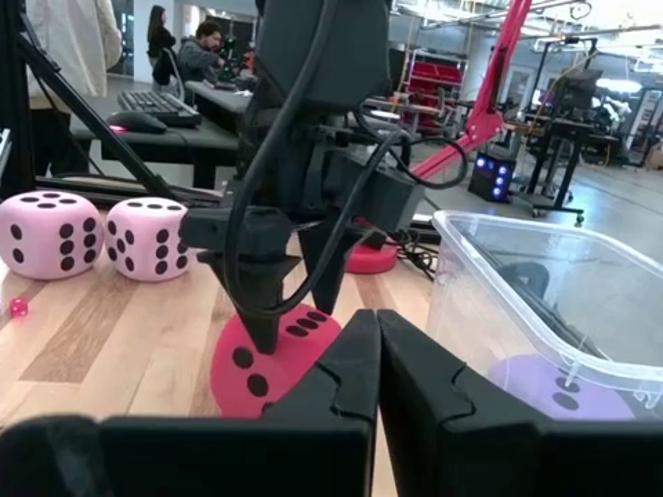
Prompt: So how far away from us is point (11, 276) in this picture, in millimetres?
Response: About 487 mm

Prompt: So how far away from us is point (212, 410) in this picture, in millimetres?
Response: About 354 mm

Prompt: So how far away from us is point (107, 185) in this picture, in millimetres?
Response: About 765 mm

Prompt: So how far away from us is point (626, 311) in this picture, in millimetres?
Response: About 384 mm

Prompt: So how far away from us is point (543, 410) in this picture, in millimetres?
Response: About 240 mm

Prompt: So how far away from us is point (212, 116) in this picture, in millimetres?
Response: About 1226 mm

